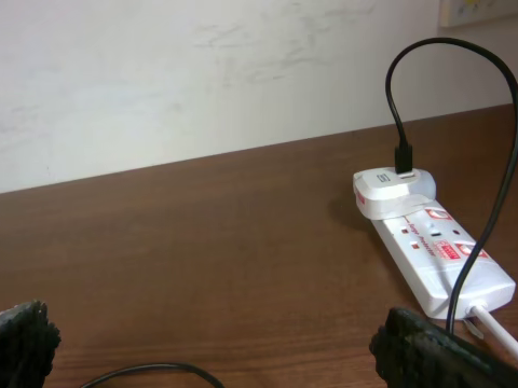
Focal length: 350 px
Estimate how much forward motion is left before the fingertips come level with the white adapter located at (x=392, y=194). 230 millimetres ahead.
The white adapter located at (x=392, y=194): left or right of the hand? Pretty sure it's right.
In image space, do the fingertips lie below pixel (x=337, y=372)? No.
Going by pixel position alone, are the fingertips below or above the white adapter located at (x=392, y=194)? In the photo, the fingertips are below the white adapter located at (x=392, y=194).
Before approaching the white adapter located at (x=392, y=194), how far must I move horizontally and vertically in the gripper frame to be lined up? It's 164 millimetres to the right and 68 millimetres down.
